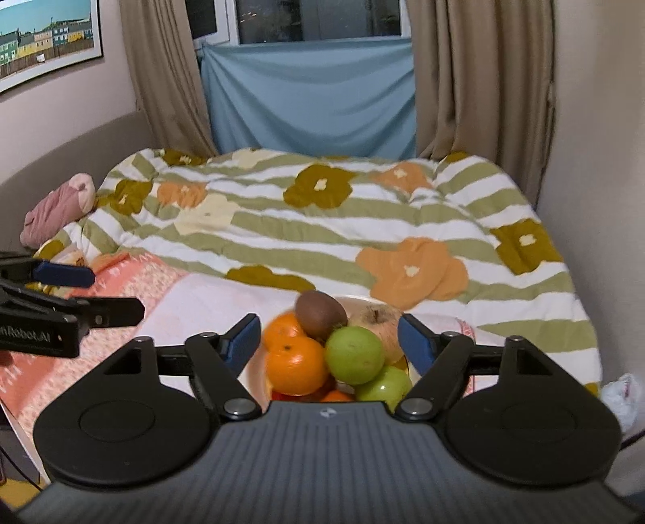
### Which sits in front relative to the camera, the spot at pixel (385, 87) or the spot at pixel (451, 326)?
spot at pixel (451, 326)

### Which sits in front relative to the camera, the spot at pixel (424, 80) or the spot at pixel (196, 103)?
spot at pixel (424, 80)

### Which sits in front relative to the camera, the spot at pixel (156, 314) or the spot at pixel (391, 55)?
spot at pixel (156, 314)

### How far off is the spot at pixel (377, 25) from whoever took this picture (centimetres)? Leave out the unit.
112.2

